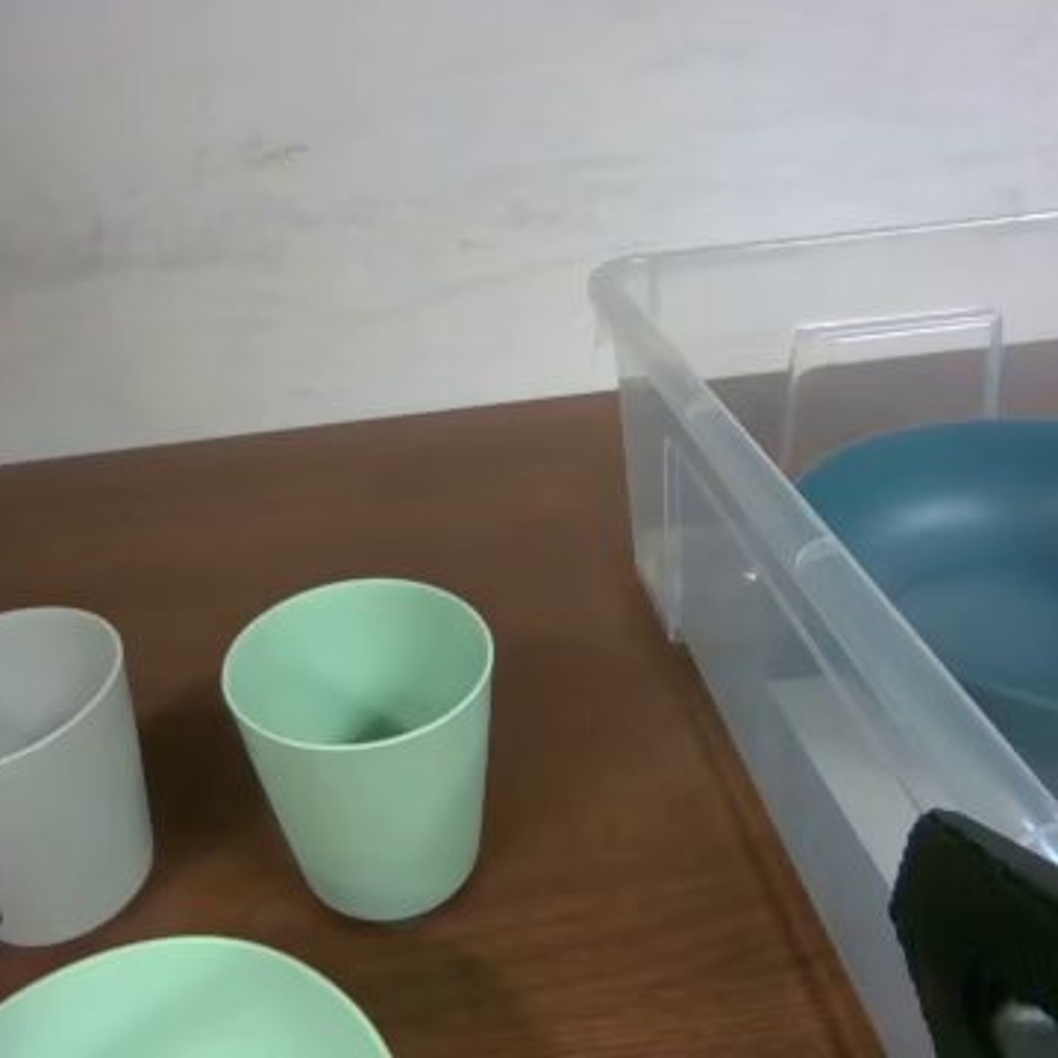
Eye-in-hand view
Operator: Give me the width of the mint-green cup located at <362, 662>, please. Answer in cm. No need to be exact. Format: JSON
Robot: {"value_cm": 7}
